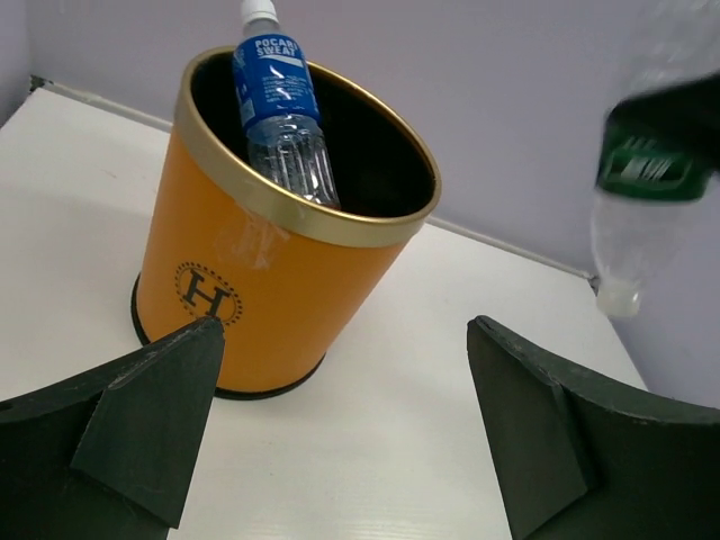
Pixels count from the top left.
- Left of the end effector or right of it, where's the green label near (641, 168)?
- I'd say right.
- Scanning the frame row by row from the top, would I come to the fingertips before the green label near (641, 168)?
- No.
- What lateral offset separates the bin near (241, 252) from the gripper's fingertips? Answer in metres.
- Should be 0.081 m left.
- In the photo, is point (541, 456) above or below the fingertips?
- In the photo, point (541, 456) is below the fingertips.
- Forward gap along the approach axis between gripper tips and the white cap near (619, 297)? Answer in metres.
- Approximately 0.119 m.
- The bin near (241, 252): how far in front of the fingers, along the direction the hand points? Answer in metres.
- Approximately 0.129 m.
